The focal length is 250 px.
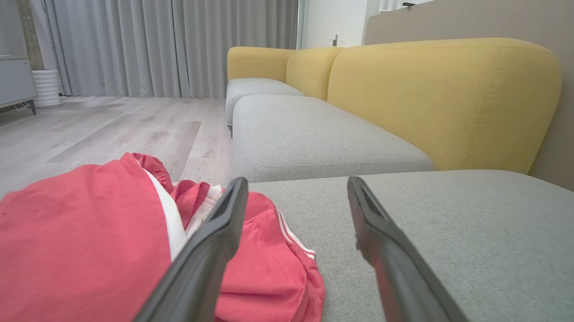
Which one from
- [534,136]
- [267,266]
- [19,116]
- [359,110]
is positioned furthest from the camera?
[19,116]

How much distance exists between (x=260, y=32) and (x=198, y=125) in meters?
1.90

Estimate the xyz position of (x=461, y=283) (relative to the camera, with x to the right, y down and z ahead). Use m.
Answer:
(0.170, 0.119, 0.233)

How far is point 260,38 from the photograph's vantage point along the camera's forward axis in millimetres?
3365

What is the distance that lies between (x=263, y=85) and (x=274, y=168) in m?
1.59

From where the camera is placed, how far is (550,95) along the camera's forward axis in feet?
2.11

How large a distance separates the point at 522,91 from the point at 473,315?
692mm

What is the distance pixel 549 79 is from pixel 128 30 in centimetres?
373.3

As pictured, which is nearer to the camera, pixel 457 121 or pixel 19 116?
pixel 457 121

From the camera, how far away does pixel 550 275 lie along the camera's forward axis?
24.7cm

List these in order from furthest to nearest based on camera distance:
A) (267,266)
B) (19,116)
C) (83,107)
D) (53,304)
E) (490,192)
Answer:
(83,107) → (19,116) → (490,192) → (267,266) → (53,304)

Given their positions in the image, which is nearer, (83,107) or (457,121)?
(457,121)

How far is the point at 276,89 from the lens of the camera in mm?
1888

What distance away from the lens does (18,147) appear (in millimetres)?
1487

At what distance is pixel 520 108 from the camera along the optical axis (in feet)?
2.09

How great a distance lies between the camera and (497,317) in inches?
8.01

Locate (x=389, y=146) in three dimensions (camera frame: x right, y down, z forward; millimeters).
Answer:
(301, -44, 730)

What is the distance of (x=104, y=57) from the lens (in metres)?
3.02

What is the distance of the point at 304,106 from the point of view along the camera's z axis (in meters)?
1.16

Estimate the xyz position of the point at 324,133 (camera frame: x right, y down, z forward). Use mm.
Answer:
(114, -83, 764)

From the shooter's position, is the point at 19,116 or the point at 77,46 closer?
the point at 19,116

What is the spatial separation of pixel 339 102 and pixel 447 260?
1310mm

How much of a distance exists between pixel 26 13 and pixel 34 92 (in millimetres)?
793
